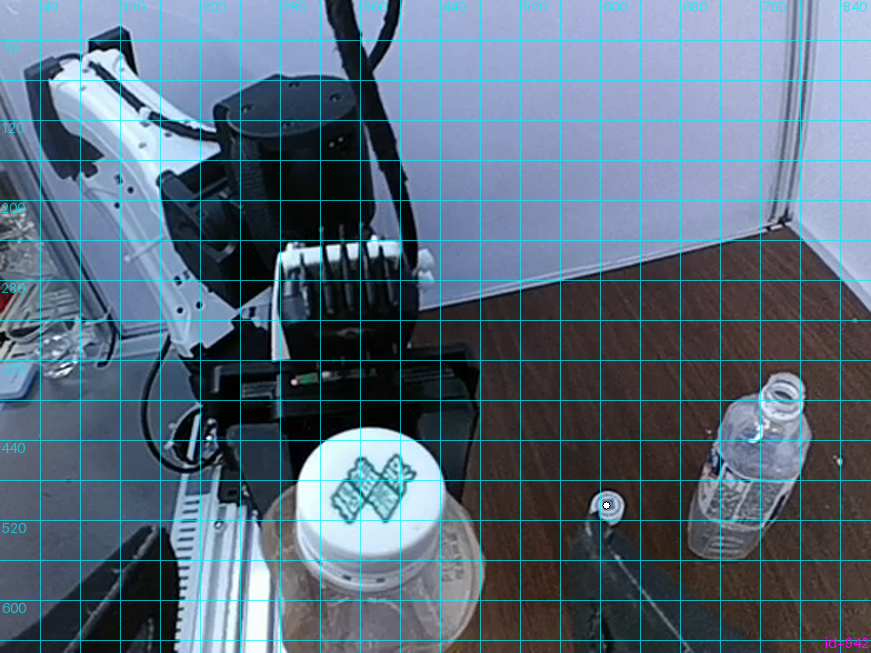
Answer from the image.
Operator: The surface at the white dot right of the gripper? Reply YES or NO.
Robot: YES
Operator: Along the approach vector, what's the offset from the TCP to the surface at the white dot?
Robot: 0.260 m
